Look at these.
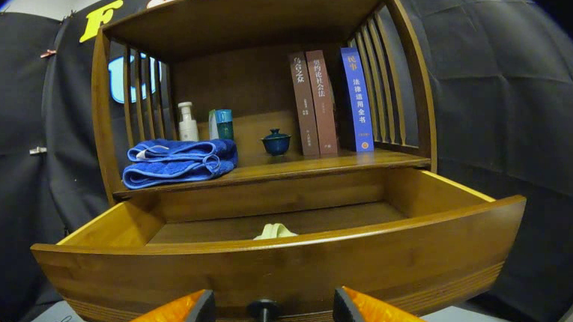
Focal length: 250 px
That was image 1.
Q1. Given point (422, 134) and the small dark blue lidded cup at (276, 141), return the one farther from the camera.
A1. small dark blue lidded cup at (276, 141)

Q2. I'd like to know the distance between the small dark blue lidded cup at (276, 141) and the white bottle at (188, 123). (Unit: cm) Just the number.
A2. 21.5

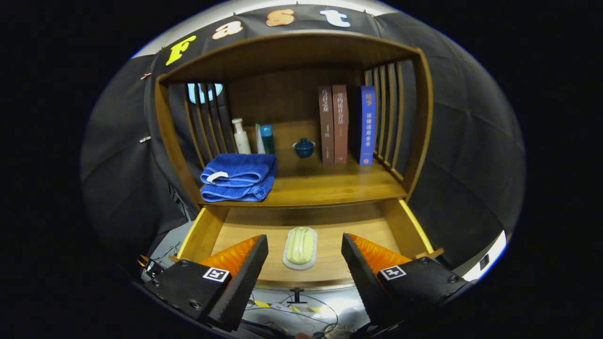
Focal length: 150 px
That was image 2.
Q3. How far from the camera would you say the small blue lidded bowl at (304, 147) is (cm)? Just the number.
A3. 48.3

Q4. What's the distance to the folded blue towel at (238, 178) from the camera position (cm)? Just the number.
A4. 33.6

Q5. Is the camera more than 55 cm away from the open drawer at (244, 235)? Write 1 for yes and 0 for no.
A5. 0

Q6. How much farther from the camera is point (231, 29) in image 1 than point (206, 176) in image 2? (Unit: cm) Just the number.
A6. 17.4

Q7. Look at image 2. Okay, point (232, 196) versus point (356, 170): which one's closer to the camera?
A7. point (232, 196)

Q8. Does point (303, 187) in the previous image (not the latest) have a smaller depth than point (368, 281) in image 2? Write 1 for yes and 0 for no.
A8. 0

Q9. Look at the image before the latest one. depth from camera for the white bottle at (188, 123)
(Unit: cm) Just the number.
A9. 54.8

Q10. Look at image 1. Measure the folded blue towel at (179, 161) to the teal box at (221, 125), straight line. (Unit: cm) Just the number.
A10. 21.3

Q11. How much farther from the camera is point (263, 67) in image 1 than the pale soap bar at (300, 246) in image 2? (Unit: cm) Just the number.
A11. 32.9

